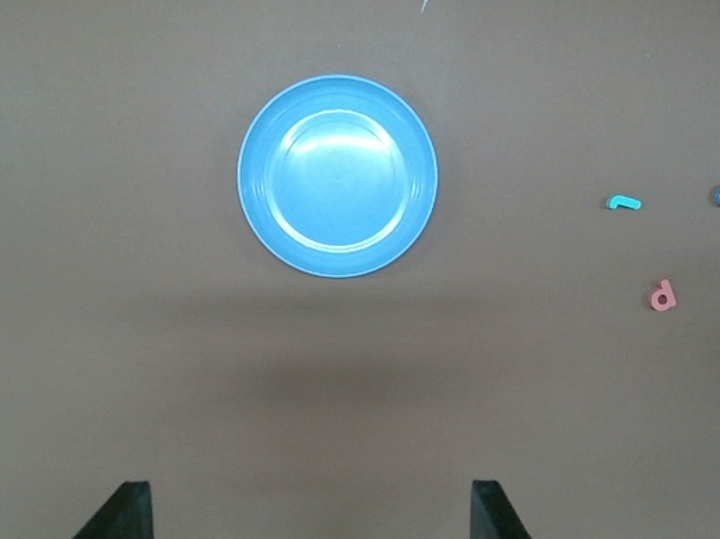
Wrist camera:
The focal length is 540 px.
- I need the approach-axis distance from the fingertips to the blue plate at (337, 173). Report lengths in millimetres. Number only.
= 402
